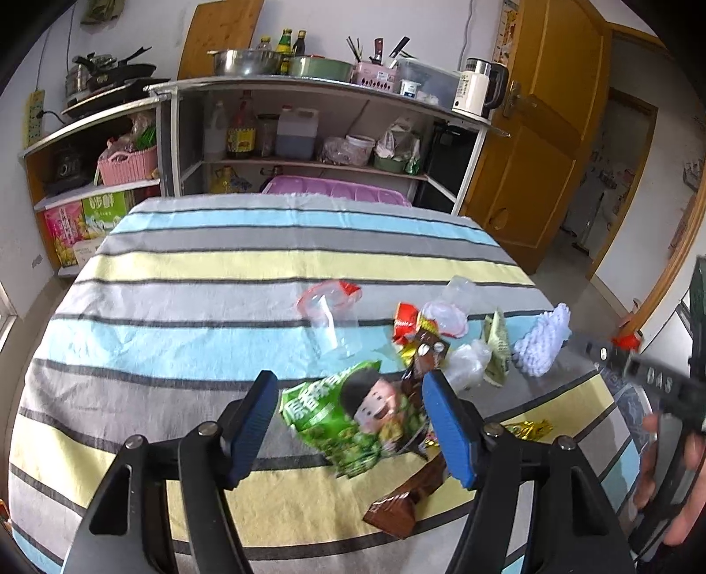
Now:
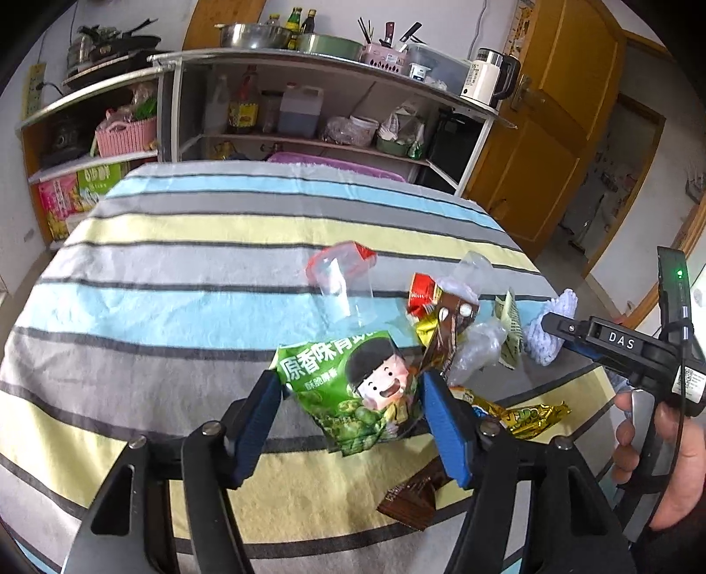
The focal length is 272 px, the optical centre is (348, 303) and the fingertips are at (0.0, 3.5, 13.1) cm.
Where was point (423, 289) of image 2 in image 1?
[407, 318]
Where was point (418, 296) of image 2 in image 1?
[404, 323]
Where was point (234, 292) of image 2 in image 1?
[234, 328]
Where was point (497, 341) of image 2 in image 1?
[479, 363]
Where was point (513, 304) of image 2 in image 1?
[501, 323]
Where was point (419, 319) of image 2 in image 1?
[403, 347]
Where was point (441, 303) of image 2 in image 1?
[425, 331]
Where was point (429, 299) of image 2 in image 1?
[412, 327]
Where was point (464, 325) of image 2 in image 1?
[444, 352]
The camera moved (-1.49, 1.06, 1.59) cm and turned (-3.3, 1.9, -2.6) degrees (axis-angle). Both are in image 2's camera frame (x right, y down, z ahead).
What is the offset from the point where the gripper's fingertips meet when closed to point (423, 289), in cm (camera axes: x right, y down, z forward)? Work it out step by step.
In image 1: (407, 318)
Lens distortion: small
Corrected for the turn = (407, 318) rotated by (3.3, -1.9, 2.6) degrees = (397, 305)
Disparity in x = 397 − 423 = -26 px
Pixels from centre = 397 − 348 = 49 px
Depth = (focal length × move right − pixels from centre × move ahead) / disparity = (272 × (-1.49) − 49 × 1.59) / (-26) = (-405.28 − 77.91) / (-26) = -483.19 / (-26) = 18.6 cm
Right of the camera = (x − centre x) × depth / focal length = (423 − 348) × 18.6 / 272 = 5.1 cm
Down from the camera = (y − centre y) × depth / focal length = (289 − 303) × 18.6 / 272 = -1.0 cm
Offset = (right, down, depth) − fingertips = (5.1, -1.0, 18.6) − (0.0, 3.5, 13.1) = (5.1, -4.5, 5.5) cm
Is that point where the fingertips would close? no
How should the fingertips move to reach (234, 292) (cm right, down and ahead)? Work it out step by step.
In image 1: (234, 328)
Lens distortion: too large to triangulate
Estimated depth ≈ 17.0 cm
Right of the camera ≈ -7.7 cm
Down from the camera ≈ -0.7 cm
Offset = (right, down, depth) − fingertips = (-7.7, -0.7, 17.0) − (0.0, 3.5, 13.1) = (-7.7, -4.2, 3.9) cm
Is that point where the fingertips would close? no
